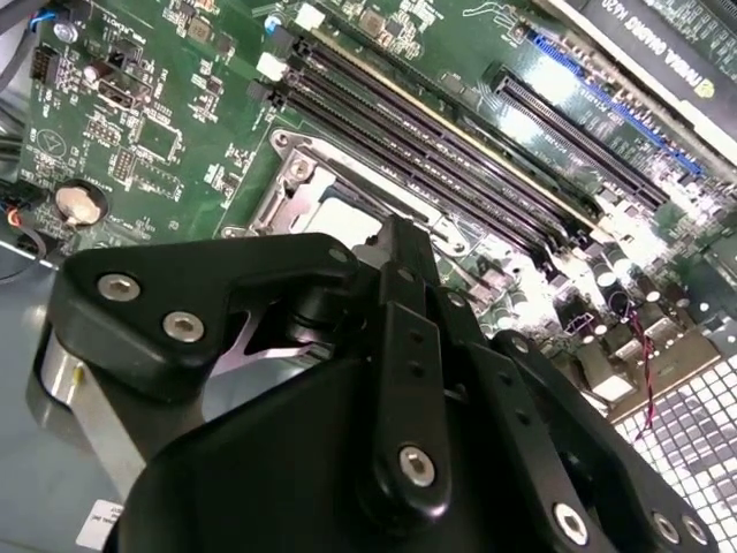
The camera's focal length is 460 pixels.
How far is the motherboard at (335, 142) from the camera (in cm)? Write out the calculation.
Actual size: about 30.1 cm
Opposite edges: (33, 62), (714, 242)
Apparent size = sqrt((714 - 33)^2 + (242 - 62)^2) = 704 px
Distance = focal length * actual size / apparent size = 460 * 30.1 / 704 = 19.7 cm
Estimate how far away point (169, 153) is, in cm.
19.9
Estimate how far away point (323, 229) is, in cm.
20.7
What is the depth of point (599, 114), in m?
0.179
